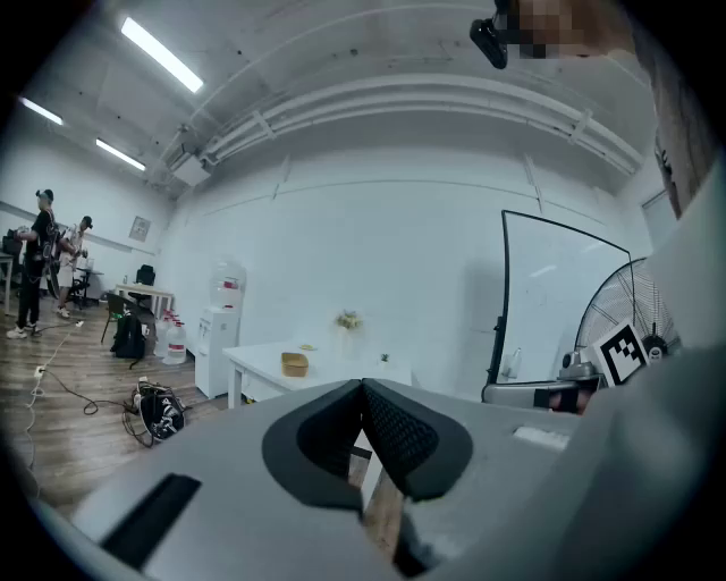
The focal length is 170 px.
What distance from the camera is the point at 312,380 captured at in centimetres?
67.1

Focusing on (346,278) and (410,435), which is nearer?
(410,435)

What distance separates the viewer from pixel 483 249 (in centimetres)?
101.6

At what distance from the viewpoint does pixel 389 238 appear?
3.960ft

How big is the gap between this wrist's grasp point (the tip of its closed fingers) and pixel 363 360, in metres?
1.081

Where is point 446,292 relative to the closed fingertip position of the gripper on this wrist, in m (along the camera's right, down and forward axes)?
(0.546, -0.059, 0.940)

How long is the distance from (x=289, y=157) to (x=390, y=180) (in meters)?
1.371

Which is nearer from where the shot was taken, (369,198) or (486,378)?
(486,378)

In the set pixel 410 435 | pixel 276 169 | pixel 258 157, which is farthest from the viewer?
pixel 258 157

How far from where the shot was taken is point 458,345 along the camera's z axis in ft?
3.211

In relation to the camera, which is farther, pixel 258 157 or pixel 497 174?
pixel 258 157

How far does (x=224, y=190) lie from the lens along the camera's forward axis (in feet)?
6.816

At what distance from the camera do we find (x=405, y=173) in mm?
1260

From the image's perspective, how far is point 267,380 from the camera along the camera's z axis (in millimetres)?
631

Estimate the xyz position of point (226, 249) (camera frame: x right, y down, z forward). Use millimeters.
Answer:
(-1638, -538, 1753)

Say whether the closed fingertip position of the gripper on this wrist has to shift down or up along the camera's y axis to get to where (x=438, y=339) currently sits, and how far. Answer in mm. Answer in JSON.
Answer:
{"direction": "down", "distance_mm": 244}

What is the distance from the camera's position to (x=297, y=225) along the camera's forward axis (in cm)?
146.6

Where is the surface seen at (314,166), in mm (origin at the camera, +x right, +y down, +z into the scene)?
(-491, -1355, 1560)

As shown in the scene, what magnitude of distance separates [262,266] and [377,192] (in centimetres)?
123.8

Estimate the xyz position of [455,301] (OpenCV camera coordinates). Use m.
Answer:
(0.607, 0.053, 1.025)

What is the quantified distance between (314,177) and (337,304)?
1.322 m

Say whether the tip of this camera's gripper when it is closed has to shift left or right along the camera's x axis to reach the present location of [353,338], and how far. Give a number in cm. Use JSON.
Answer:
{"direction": "left", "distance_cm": 6.0}

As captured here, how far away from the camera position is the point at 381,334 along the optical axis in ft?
3.684

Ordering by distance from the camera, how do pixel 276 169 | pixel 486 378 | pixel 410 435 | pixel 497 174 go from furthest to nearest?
pixel 276 169 > pixel 497 174 > pixel 486 378 > pixel 410 435

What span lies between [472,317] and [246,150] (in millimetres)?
3959

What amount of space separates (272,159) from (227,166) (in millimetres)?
1438

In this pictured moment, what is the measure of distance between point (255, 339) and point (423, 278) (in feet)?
4.951
